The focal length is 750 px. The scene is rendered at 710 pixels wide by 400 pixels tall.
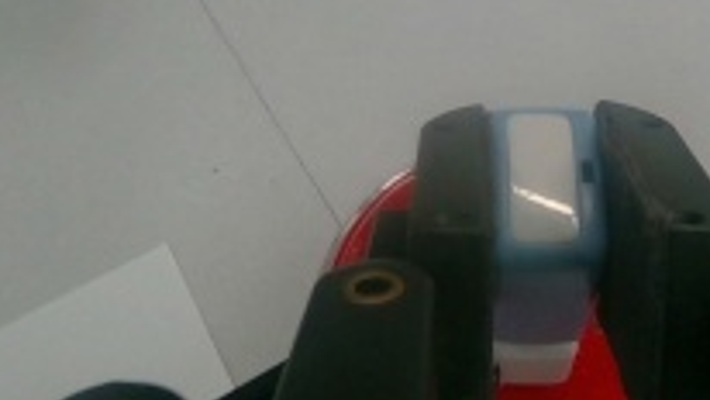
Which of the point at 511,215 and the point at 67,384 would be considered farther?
the point at 67,384

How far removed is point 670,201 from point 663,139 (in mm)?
16

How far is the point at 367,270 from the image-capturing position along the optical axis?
74mm

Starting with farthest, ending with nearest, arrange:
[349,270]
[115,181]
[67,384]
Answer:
[115,181] → [67,384] → [349,270]

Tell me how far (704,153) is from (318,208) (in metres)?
0.093

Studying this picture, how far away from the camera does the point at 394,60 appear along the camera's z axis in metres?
0.197

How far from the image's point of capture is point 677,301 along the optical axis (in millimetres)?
72

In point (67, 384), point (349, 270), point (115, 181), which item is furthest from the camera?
point (115, 181)

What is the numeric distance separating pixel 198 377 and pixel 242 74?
3.09 inches

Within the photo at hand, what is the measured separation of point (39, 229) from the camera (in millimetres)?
186

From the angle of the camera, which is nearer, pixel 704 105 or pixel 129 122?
pixel 704 105

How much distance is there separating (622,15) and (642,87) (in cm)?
2.5

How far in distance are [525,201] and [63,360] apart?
117mm

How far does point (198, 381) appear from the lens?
0.531ft

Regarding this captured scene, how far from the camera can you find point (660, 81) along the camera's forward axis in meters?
0.182

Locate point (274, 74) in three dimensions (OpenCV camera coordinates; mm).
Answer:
(-20, -33, 199)

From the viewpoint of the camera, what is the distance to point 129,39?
0.696 ft

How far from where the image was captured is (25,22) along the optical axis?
0.220 meters

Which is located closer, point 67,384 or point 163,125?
point 67,384

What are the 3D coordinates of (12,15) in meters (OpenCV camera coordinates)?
(-0.094, -0.052, 0.222)

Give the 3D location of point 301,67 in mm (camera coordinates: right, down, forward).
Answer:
(-13, -35, 199)

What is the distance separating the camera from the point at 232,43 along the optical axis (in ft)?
0.678

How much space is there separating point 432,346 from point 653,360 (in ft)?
0.082
